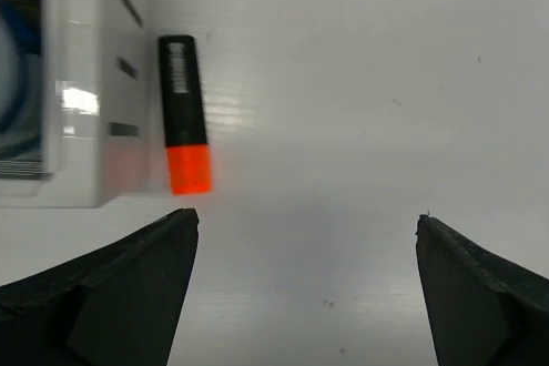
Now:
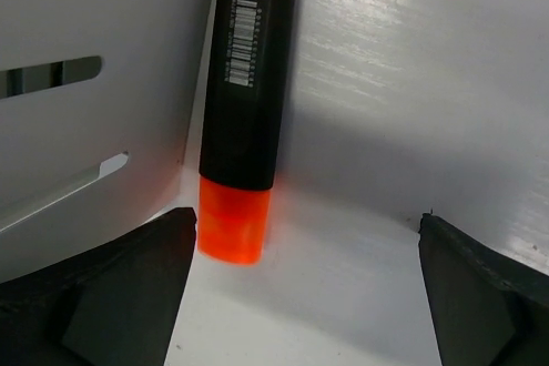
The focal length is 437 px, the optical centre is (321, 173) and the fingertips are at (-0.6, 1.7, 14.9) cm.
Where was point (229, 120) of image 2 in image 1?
[179, 111]
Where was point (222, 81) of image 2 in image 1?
[170, 92]
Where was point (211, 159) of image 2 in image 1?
[171, 133]
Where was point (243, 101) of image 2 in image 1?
[184, 101]
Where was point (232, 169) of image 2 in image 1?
[185, 136]
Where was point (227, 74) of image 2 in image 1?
[173, 88]
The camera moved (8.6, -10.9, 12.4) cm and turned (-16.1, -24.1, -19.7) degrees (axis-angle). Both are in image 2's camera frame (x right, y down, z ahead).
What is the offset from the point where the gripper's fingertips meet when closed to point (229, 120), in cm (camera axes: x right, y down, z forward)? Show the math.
Same point in image 1: (179, 111)
Lens distortion: small
With the camera's turn undone = (179, 111) rotated by (16.1, 24.1, 19.7) degrees = (414, -34)
Shift in x = 414 − 229 = 185 px
Pixels from centre = 414 − 321 = 93 px
Depth = (focal length × move right − pixels from centre × move ahead) / shift = (437 × 8.6 − 93 × 12.4) / 185 = (3758.2 − 1153.2) / 185 = 2605 / 185 = 14.1 cm
Right of the camera = (x − centre x) × depth / focal length = (229 − 321) × 14.1 / 437 = -3.0 cm
Down from the camera = (y − centre y) × depth / focal length = (120 − 173) × 14.1 / 437 = -1.7 cm
Offset = (right, down, depth) − fingertips = (-3.0, -1.7, 14.1) − (-0.6, 1.7, 14.9) = (-2.4, -3.4, -0.8) cm
If I closed now, would that point be between the fingertips? no
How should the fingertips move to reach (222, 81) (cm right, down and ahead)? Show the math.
Same point in image 1: (170, 92)
Lens distortion: small
With the camera's turn undone = (170, 92) rotated by (16.1, 24.1, 19.7) degrees = (412, -57)
Shift in x = 412 − 222 = 190 px
Pixels from centre = 412 − 321 = 91 px
Depth = (focal length × move right − pixels from centre × move ahead) / shift = (437 × 8.6 − 91 × 12.4) / 190 = (3758.2 − 1128.4) / 190 = 2629.8 / 190 = 13.8 cm
Right of the camera = (x − centre x) × depth / focal length = (222 − 321) × 13.8 / 437 = -3.1 cm
Down from the camera = (y − centre y) × depth / focal length = (81 − 173) × 13.8 / 437 = -2.9 cm
Offset = (right, down, depth) − fingertips = (-3.1, -2.9, 13.8) − (-0.6, 1.7, 14.9) = (-2.5, -4.6, -1.1) cm
If I closed now, would that point be between the fingertips? no
